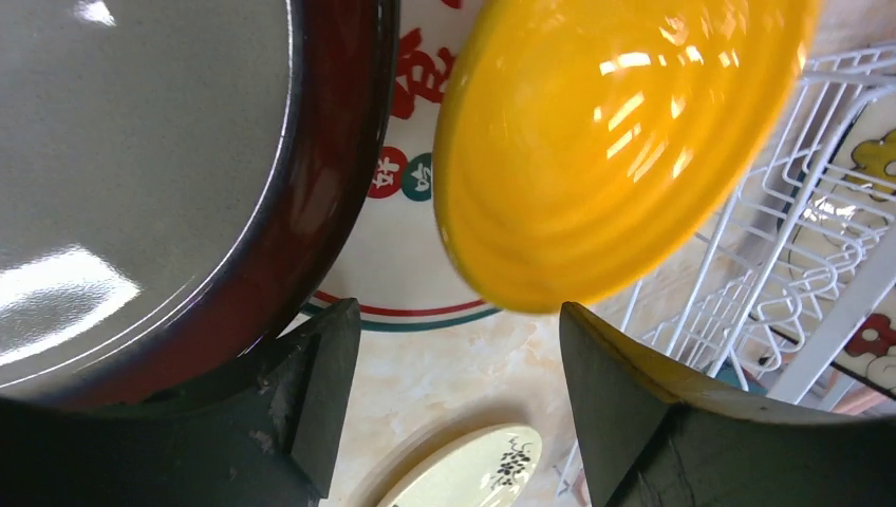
1. How much more forward travel do the fingers need to be level with the orange-yellow bowl at 613,148? Measure in millimeters. Digits only.
50
2. How far left or right should I steer the arm to line up with the orange-yellow bowl at 613,148? Measure in millimeters. Digits only. Count right as positive.
+55
